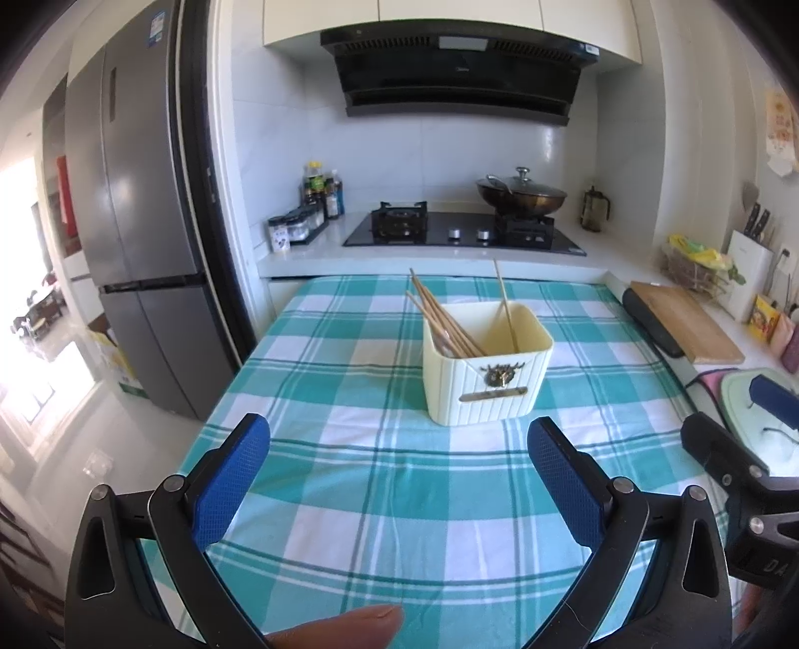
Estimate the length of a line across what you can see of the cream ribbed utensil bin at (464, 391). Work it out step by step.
Actual size ≈ 17.7 cm
Edge pixels: (484, 302), (491, 421)
Apparent size = √((491 - 484)² + (421 - 302)²) = 119 px
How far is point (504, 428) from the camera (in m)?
0.41
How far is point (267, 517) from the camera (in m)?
0.30
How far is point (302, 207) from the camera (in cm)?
101.5
